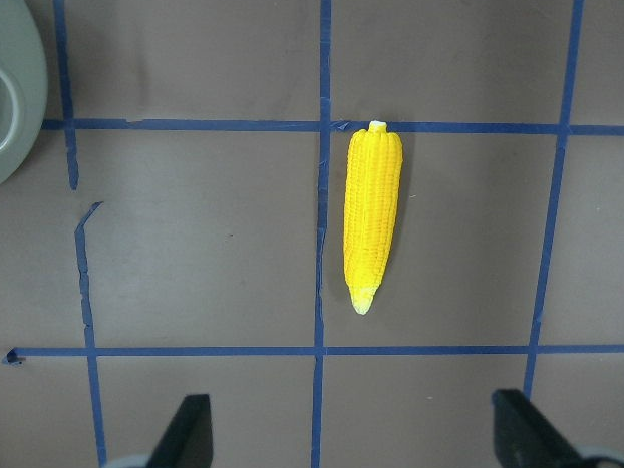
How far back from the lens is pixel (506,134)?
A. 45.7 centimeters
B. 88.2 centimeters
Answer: A. 45.7 centimeters
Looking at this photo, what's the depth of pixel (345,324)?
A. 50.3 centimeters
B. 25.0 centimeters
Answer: A. 50.3 centimeters
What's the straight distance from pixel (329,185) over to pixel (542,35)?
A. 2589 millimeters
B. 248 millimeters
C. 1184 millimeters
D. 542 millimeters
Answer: B. 248 millimeters
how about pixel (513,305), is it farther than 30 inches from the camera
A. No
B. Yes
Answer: A. No
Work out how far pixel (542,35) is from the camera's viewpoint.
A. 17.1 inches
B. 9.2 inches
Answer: A. 17.1 inches
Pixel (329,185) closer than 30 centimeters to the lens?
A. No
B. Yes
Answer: A. No
